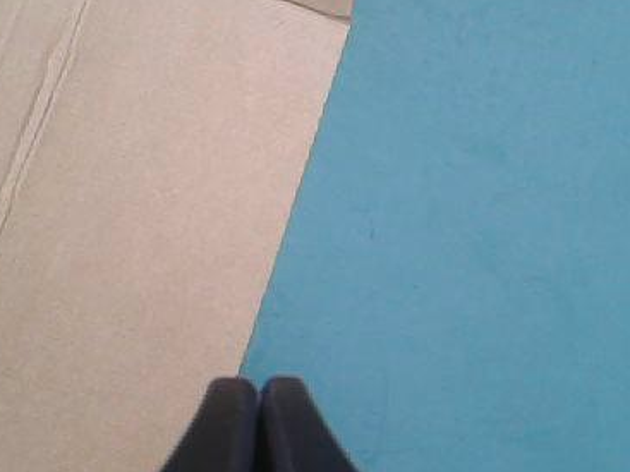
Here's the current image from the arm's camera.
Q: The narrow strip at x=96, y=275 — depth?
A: 11.8 inches from the camera.
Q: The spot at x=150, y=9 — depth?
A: 12.6 inches from the camera.
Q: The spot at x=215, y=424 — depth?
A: 4.0 inches from the camera.
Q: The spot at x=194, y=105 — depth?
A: 12.4 inches from the camera.
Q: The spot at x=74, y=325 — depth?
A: 11.6 inches from the camera.
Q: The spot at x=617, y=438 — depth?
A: 12.6 inches from the camera.
